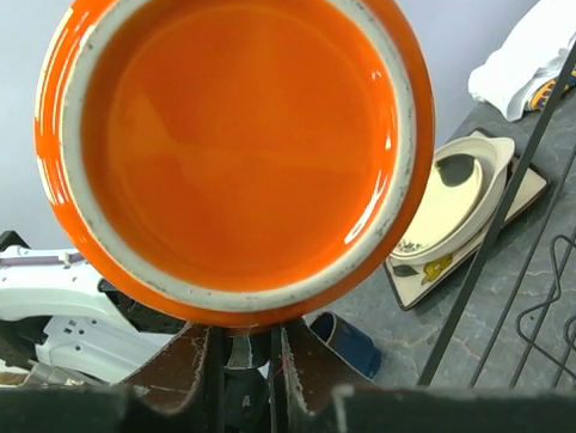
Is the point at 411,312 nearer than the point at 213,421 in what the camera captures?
No

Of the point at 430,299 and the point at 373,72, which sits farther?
the point at 430,299

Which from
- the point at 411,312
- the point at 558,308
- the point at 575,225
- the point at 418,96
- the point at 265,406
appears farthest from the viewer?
the point at 411,312

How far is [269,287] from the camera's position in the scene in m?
0.098

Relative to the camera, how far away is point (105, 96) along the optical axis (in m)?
0.089

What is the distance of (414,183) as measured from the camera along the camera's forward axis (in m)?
0.101

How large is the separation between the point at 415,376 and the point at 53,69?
1.602 ft

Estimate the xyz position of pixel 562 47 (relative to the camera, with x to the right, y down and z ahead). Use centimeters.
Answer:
(32.8, -20.2, 58.5)

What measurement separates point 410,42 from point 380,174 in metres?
0.027

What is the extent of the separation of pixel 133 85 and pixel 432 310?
1.656 feet

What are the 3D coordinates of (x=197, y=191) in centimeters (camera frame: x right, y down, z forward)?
(-1.9, -0.5, 9.9)

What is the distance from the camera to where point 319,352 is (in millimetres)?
92

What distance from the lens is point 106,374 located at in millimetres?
483

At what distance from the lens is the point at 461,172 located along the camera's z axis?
0.596 meters

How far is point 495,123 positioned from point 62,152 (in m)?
0.681

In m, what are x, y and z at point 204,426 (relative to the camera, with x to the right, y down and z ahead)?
(-0.012, 0.030, 0.065)

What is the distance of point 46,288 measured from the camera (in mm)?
385

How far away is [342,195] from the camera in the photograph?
10.2 cm

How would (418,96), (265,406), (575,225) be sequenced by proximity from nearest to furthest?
(418,96), (575,225), (265,406)

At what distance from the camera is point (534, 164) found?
520 mm

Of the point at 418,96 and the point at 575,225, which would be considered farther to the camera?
the point at 575,225

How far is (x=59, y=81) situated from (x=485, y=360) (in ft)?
1.438

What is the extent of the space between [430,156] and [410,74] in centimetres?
1.7
